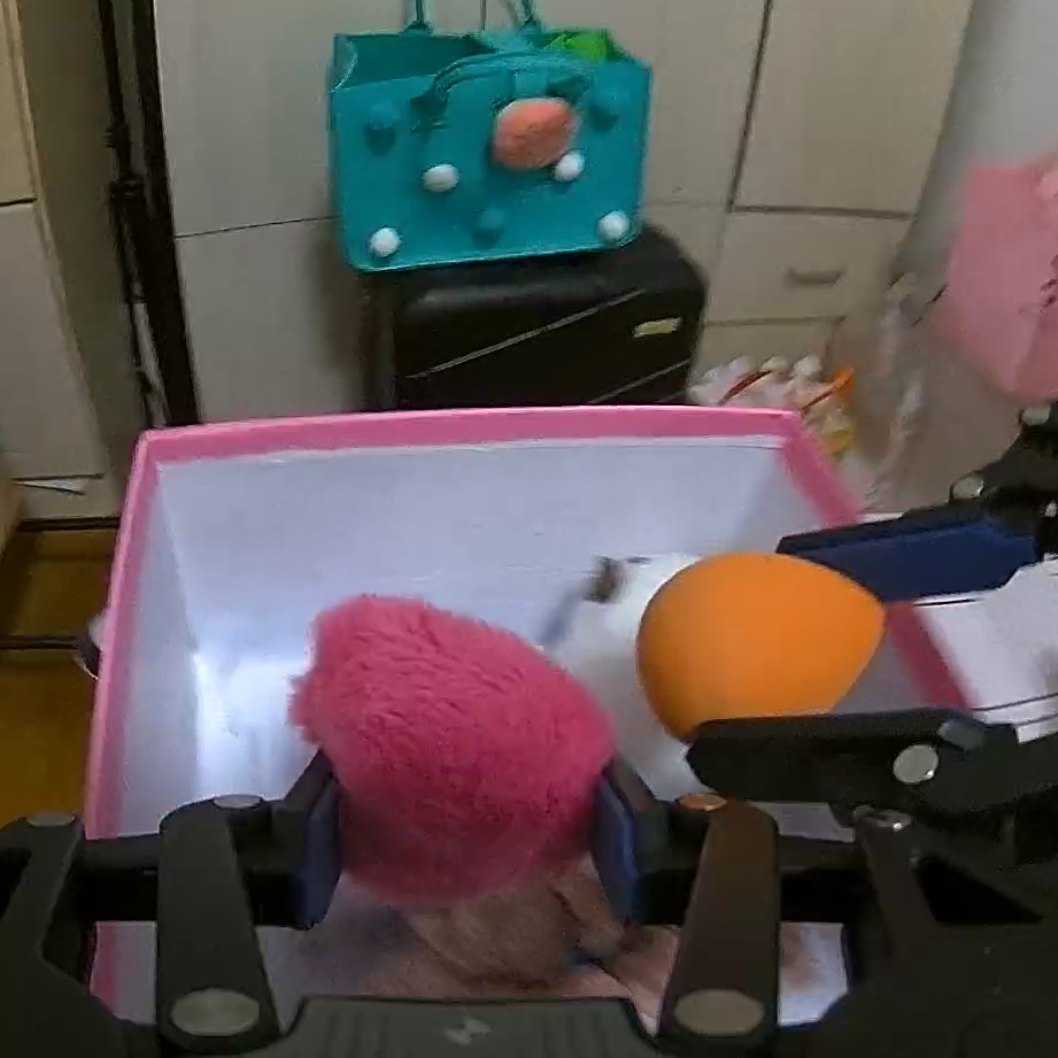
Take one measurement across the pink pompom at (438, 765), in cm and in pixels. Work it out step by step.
Physical size ≈ 5.1 cm
Endpoints: (395, 901), (484, 624)
Size in the image = √((484 − 395)² + (901 − 624)²) = 291 px
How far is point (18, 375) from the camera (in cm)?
104.6
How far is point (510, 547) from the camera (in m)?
0.284
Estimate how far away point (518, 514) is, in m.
0.274
